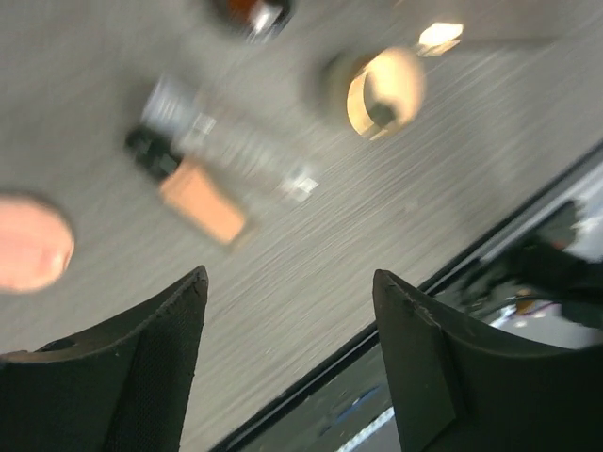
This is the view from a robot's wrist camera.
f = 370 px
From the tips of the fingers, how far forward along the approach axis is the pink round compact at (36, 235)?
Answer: 0.058 metres
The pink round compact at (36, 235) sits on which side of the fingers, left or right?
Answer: left
